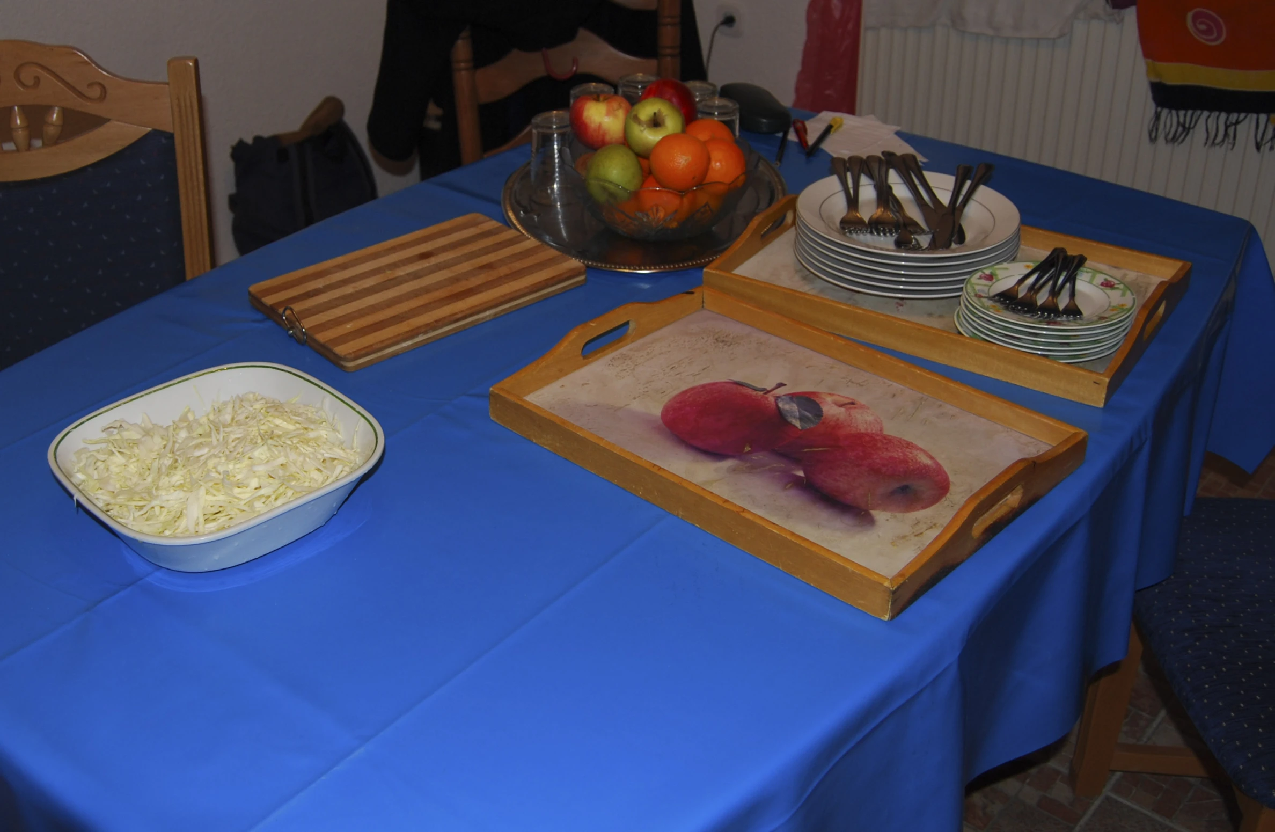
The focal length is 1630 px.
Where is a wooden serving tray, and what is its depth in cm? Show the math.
Location: (771, 482)
Opposite edges: (511, 376), (1037, 498)
Size in the image = sqrt((1037 - 511)^2 + (498 - 376)^2) = 540 px
Real size ≈ 45.2 cm
Depth = focal length * real size / size in the image = 1630 * 45.2 / 540 = 136.4 cm
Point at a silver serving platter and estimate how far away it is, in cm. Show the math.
Location: (625, 249)
Opposite edges: (513, 226), (785, 193)
Size in the image = sqrt((785 - 513)^2 + (226 - 193)^2) = 274 px
Real size ≈ 29.2 cm
Depth = focal length * real size / size in the image = 1630 * 29.2 / 274 = 173.7 cm
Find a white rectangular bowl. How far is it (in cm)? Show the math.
Location: (202, 401)
Opposite edges: (53, 475), (382, 444)
Size in the image = sqrt((382 - 53)^2 + (475 - 444)^2) = 330 px
Real size ≈ 26.5 cm
Depth = focal length * real size / size in the image = 1630 * 26.5 / 330 = 130.9 cm
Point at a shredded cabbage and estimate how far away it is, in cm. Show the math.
Location: (212, 465)
Opposite edges: (72, 480), (362, 454)
Size in the image = sqrt((362 - 72)^2 + (480 - 454)^2) = 291 px
Real size ≈ 23.1 cm
Depth = focal length * real size / size in the image = 1630 * 23.1 / 291 = 129.4 cm
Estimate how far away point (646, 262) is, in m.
1.666
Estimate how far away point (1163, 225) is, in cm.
177.0
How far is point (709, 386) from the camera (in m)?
1.437
